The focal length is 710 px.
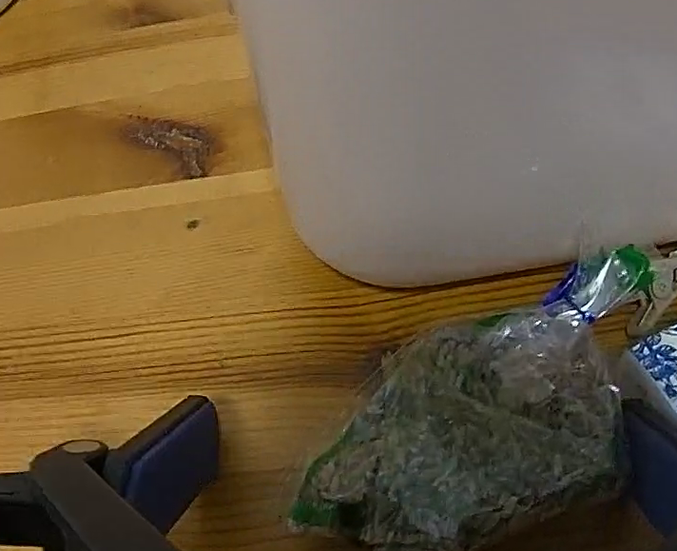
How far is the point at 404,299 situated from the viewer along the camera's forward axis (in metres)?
0.18

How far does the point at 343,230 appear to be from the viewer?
163 mm

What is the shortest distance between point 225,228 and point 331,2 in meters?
0.10

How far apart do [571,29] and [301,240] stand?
0.347 feet

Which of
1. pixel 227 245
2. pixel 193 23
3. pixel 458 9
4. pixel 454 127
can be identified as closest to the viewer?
pixel 458 9

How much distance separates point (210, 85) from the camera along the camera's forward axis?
0.25 meters

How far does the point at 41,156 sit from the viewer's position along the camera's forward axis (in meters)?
0.23

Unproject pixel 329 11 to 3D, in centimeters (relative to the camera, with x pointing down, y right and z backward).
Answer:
(-4.3, -0.2, -11.0)

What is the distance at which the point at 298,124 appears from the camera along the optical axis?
0.462 feet

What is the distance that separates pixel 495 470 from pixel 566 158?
65 millimetres

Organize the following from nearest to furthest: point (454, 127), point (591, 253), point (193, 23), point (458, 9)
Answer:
point (458, 9)
point (454, 127)
point (591, 253)
point (193, 23)

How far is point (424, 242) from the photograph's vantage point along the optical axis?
0.16m

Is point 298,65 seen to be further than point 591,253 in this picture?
No

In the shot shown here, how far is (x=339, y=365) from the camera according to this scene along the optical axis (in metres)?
0.17

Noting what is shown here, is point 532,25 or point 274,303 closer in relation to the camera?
point 532,25

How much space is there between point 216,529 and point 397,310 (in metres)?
0.07

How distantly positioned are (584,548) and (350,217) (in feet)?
0.29

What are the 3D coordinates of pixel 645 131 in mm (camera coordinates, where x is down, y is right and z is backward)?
(-30, 64, -137)

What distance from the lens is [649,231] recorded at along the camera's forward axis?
16.9cm

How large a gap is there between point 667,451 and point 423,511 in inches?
1.78

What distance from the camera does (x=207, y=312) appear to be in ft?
0.61

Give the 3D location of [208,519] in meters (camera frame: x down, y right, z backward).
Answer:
(0.055, -0.030, -0.152)
